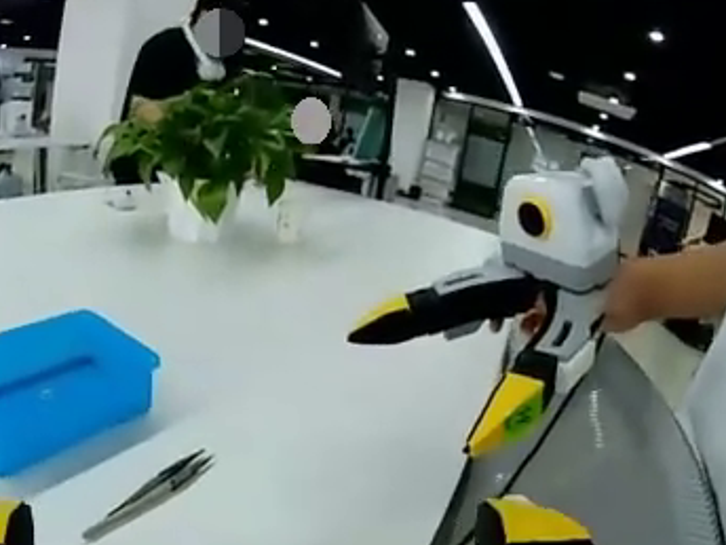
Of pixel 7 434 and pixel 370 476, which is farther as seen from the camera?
pixel 370 476

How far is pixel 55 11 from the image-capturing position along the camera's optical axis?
3.55 m

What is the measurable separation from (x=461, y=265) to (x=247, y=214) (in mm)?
572

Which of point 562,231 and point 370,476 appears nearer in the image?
point 562,231

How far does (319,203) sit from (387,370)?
43.03 inches

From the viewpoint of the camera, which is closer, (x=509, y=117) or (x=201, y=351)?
(x=201, y=351)

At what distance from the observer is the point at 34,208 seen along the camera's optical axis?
835 mm

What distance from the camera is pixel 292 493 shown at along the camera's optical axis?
297 millimetres

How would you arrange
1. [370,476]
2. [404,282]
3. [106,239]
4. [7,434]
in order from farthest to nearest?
[404,282], [106,239], [370,476], [7,434]

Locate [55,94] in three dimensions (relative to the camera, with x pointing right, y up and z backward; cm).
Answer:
(-236.8, 154.1, -277.5)

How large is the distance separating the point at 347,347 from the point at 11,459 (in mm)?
402

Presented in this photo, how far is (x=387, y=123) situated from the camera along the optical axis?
195.4 centimetres

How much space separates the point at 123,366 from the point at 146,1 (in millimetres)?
3379

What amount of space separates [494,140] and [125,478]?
623.4 cm

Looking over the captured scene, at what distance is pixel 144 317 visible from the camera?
486 millimetres

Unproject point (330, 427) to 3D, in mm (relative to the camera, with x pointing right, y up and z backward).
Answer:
(-26, -139, -385)

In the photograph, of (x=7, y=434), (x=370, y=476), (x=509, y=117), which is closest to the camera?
(x=7, y=434)

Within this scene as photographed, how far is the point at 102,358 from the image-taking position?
362 millimetres

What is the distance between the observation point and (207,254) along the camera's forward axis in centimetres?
76.2

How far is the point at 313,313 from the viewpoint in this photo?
0.62 meters

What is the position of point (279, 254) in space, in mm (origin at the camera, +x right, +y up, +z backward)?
(-161, 35, -857)

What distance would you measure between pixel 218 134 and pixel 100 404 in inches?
20.93

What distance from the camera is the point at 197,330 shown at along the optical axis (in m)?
0.49
